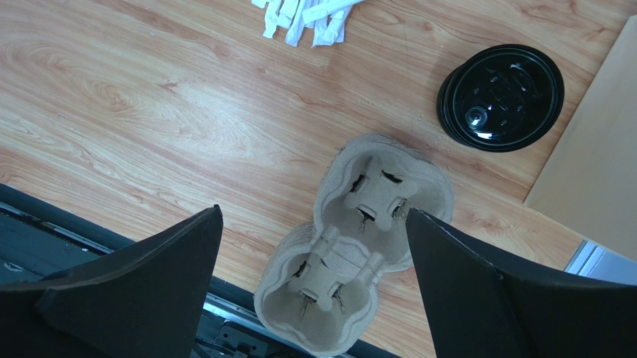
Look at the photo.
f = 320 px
Relative to the gripper, the black lid @ 500,96 is on the right.
Counting only the direction the gripper points, the black lid @ 500,96 is ahead of the jaw tips by 154 mm.
